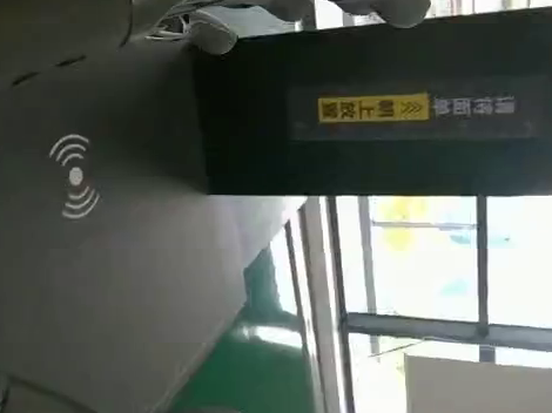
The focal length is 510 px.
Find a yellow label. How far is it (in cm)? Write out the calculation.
Location: (372, 107)
Opposite edges: (318, 111), (428, 106)
Size in pixels = sqrt((428 - 318)^2 + (111 - 106)^2) = 110 px
Physical size ≈ 8.4 cm
Depth = focal length * physical size / size in pixels = 510 * 8.4 / 110 = 38.9 cm
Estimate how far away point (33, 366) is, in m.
0.24
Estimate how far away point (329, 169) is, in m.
0.40
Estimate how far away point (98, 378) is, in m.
0.29
